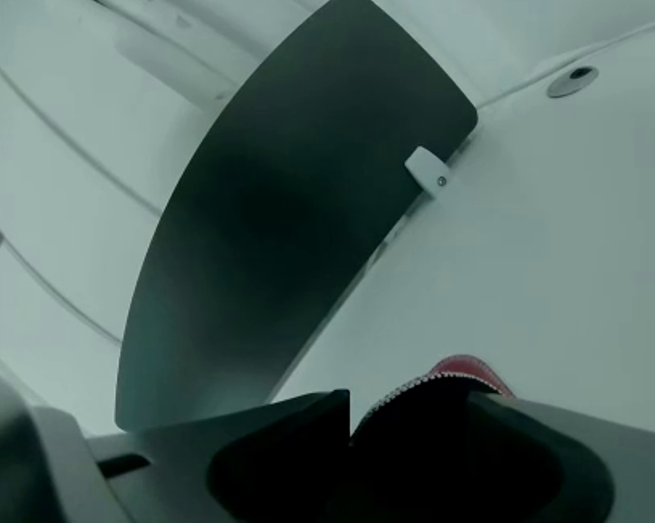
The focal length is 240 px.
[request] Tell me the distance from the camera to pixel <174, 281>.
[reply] 280 mm
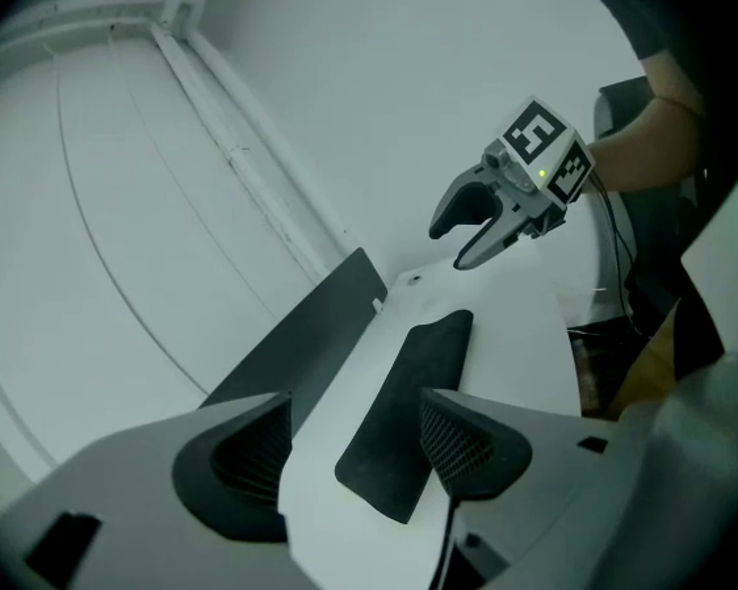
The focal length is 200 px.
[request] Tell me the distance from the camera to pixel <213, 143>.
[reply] 566 mm
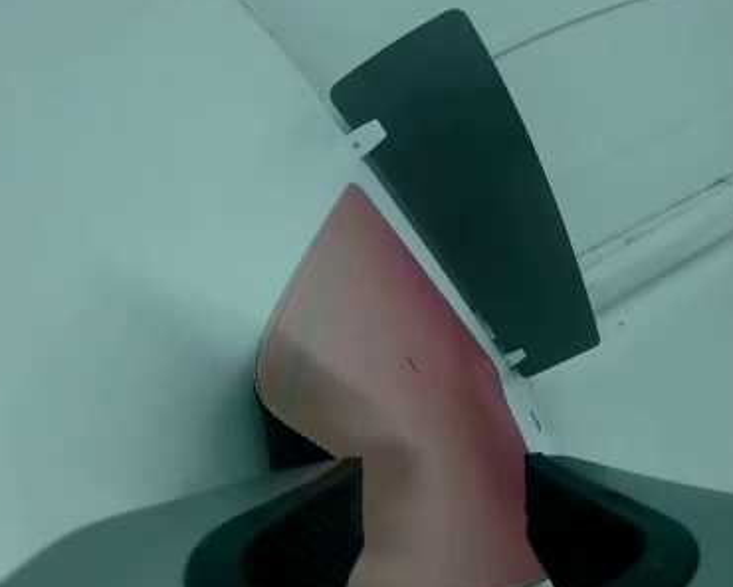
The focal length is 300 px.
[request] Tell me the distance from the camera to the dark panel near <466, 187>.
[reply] 472 mm
